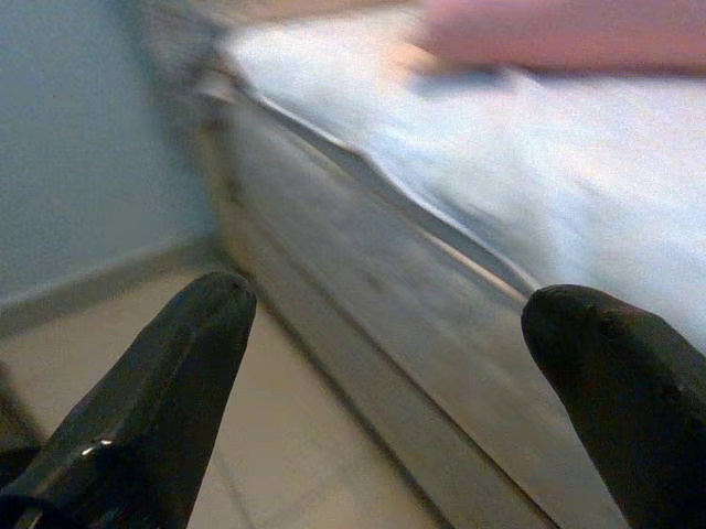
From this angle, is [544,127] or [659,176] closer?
[659,176]

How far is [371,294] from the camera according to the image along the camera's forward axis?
58.3cm

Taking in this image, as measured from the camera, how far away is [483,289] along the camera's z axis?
1.312 feet

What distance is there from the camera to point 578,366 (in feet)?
0.278

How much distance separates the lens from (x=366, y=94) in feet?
1.760

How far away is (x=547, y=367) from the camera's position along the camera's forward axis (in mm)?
95

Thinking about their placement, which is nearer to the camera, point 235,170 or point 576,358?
point 576,358

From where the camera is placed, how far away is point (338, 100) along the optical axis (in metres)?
0.555

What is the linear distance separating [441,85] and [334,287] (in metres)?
0.318

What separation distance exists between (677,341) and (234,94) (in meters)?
0.802

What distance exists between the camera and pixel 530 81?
49.0 centimetres

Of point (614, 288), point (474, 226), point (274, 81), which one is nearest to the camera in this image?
point (614, 288)

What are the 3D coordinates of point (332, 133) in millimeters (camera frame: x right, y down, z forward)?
(-25, -157, 546)

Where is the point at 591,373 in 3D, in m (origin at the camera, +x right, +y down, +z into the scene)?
(0.043, 0.020, 0.080)

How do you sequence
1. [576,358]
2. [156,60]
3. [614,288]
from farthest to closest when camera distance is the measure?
[156,60] → [614,288] → [576,358]

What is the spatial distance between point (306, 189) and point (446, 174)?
26.8cm

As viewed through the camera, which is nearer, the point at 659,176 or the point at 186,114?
the point at 659,176

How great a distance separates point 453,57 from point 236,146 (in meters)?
0.468

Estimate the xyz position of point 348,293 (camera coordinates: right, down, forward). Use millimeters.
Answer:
(-8, 44, 647)

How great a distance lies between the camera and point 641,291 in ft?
0.962

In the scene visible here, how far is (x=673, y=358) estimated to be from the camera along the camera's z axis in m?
0.067

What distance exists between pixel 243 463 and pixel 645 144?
29.49 inches

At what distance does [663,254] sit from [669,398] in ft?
0.916
